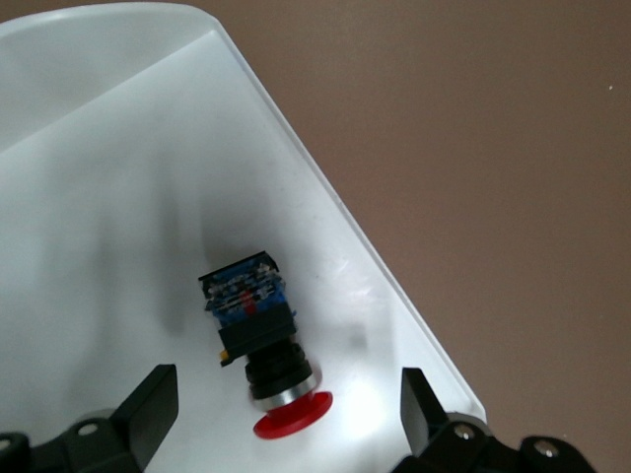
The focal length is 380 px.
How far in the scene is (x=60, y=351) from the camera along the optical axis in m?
0.192

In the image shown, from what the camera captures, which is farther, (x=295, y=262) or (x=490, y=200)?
(x=490, y=200)

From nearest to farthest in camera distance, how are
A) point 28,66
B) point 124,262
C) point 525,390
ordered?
point 28,66, point 124,262, point 525,390

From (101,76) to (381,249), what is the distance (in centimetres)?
24.1

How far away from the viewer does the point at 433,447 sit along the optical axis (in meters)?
0.099

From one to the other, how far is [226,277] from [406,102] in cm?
25.8

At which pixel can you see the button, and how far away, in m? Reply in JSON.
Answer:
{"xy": [259, 336], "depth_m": 0.169}

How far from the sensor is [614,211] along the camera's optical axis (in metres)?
0.350

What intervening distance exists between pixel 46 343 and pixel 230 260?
0.102 metres

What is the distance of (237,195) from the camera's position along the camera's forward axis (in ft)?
0.655

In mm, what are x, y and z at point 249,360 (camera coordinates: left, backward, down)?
(31, -172, 55)

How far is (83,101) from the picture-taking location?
0.646 ft

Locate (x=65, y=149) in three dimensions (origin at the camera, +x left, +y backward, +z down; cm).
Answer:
(13.2, -19.8, -4.6)

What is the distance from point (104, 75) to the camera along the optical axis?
0.189 meters

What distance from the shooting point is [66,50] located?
0.164 metres

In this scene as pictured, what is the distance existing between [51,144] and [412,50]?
0.996 feet

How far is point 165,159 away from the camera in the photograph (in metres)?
0.200

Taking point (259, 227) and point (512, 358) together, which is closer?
point (259, 227)
